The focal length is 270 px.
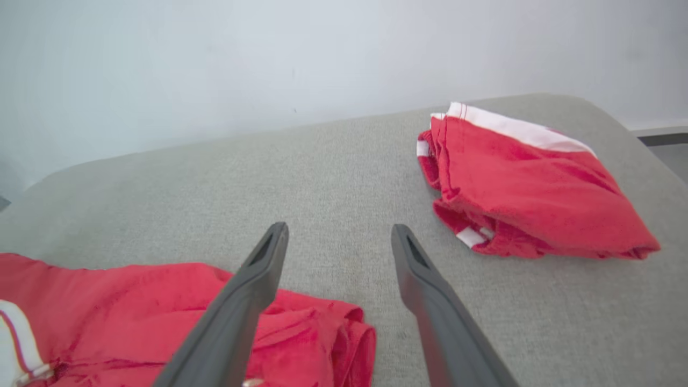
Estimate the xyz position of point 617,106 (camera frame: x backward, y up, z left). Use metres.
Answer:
(-0.588, 0.198, -0.633)

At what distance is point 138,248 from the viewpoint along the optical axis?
285mm

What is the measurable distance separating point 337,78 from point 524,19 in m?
0.38

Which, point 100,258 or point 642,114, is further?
point 642,114

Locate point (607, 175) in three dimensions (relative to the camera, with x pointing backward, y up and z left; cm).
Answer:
(-20.6, 1.3, -21.2)

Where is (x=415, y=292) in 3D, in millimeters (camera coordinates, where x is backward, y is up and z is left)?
(-79, -30, -22)

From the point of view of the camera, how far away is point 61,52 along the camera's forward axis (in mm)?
594

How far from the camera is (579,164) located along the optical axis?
0.711 feet

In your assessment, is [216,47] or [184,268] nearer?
[184,268]

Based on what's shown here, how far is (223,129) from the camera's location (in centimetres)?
72.8

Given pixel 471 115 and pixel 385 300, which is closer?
pixel 385 300

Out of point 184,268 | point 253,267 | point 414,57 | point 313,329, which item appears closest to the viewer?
point 253,267

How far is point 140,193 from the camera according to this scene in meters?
0.36

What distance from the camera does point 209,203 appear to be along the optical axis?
314 millimetres

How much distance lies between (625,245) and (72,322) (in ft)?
1.37

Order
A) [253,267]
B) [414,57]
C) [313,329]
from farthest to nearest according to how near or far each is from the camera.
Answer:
[414,57]
[313,329]
[253,267]

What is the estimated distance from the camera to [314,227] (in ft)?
0.84

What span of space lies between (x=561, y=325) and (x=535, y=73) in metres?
0.57

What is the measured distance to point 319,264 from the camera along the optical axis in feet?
0.76

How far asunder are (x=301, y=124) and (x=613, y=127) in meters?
0.59

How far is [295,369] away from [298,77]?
57.9 centimetres

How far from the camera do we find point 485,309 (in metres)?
0.19

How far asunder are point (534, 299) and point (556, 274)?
0.094ft
